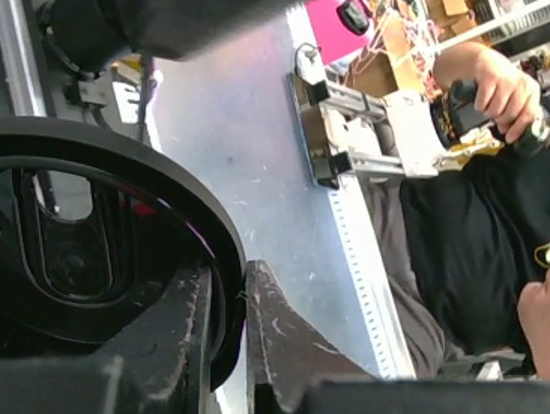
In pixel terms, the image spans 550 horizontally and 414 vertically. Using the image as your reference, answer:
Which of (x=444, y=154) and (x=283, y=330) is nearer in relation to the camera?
(x=283, y=330)

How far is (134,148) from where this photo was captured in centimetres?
11.6

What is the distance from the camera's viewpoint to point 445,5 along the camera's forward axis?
341.3 cm

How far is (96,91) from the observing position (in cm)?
45.6

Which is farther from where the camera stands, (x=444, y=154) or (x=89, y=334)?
(x=444, y=154)

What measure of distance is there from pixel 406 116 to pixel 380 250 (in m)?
0.251

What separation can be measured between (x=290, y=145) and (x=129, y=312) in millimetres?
608

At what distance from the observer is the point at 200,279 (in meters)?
0.123

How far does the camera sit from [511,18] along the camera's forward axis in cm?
349.5

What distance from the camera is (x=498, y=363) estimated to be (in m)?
1.205

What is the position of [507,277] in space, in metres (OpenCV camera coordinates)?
(0.433, 0.132, 1.125)

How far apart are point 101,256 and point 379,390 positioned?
116 millimetres

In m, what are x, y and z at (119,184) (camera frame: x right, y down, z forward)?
(-0.031, -0.005, 0.117)

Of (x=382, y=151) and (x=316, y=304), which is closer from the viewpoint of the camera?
(x=316, y=304)

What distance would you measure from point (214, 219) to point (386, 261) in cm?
98.4

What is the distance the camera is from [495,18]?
341.8 cm

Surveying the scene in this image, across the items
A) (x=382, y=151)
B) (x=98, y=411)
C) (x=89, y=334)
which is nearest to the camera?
(x=98, y=411)

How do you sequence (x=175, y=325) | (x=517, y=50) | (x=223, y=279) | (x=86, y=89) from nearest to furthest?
(x=175, y=325) < (x=223, y=279) < (x=86, y=89) < (x=517, y=50)

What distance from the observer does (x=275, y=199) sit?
0.677 metres

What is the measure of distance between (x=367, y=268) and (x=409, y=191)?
41.8cm

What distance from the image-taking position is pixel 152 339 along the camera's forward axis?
88 millimetres

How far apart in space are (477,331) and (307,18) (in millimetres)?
665

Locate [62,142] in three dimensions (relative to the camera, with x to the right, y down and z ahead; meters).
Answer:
(-0.042, -0.013, 0.112)
